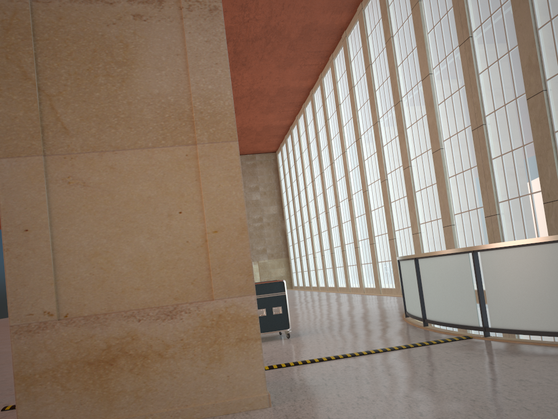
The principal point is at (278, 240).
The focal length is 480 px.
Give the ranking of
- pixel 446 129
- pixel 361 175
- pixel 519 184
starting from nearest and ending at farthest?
pixel 519 184 < pixel 446 129 < pixel 361 175

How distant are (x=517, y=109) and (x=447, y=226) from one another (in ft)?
21.7

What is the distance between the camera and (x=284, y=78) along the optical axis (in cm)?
3907

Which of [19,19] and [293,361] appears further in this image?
[293,361]

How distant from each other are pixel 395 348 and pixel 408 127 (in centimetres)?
1824

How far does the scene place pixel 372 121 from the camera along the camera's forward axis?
2933 centimetres

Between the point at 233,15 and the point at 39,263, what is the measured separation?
26634 millimetres

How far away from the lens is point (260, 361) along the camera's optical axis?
6.27 meters

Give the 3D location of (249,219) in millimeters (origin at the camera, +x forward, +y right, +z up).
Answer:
(60950, -3685, 2791)

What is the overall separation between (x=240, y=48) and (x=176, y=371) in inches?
1214

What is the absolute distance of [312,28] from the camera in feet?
103

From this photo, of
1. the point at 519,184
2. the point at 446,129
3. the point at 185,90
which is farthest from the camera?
the point at 446,129

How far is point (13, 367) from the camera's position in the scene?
5.80 meters

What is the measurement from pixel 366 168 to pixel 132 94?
87.0 ft

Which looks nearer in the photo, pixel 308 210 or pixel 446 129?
pixel 446 129

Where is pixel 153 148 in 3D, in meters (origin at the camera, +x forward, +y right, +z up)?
(6.33, -1.64, 1.22)

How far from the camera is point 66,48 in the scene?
626cm

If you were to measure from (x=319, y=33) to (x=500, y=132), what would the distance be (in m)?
18.3

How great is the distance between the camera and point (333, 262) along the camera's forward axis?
4126cm

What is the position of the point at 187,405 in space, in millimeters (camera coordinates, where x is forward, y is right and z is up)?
(6081, -1151, -2072)

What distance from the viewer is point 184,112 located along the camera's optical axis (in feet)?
21.1

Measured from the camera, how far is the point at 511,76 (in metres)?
16.9

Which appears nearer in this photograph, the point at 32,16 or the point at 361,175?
the point at 32,16
